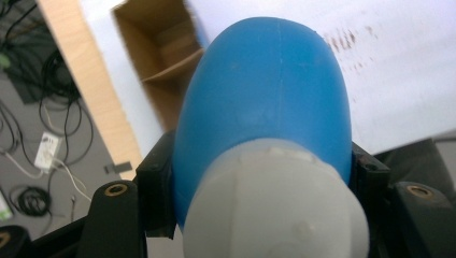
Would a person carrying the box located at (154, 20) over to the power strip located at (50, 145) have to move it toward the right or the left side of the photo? left
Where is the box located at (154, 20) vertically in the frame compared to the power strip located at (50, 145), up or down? up
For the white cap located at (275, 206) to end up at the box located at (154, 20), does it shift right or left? left
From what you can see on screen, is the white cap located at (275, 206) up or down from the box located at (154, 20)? down
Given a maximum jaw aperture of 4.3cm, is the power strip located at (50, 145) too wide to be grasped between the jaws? Yes
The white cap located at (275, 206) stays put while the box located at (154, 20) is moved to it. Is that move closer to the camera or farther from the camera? closer
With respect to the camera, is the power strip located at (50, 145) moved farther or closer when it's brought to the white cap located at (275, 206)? closer
